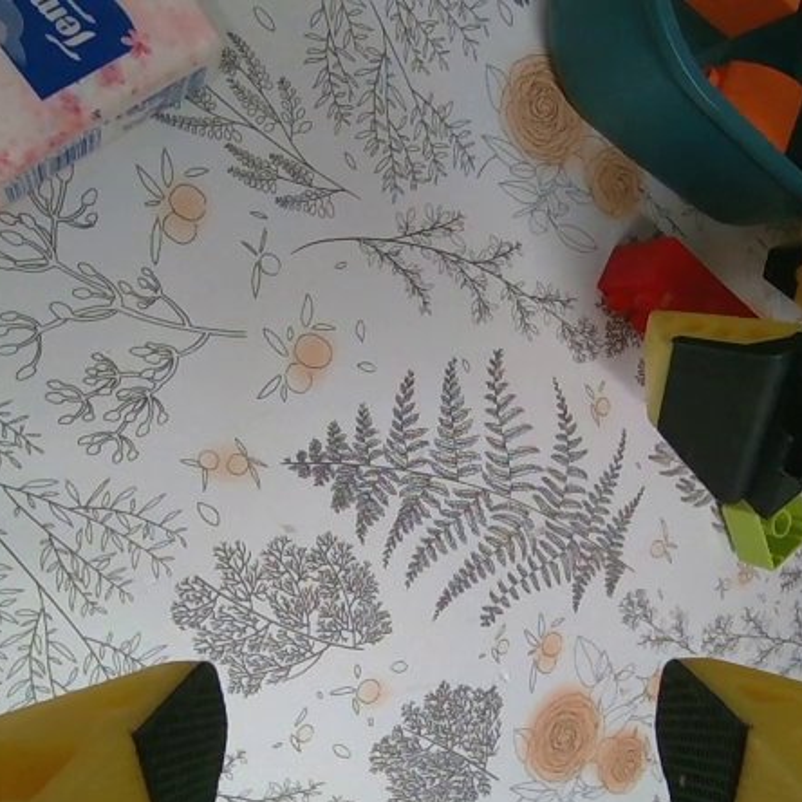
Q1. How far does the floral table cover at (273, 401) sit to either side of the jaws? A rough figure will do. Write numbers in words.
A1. Left by five centimetres

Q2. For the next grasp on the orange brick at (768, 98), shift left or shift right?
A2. Right

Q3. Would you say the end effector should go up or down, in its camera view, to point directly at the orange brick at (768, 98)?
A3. Up

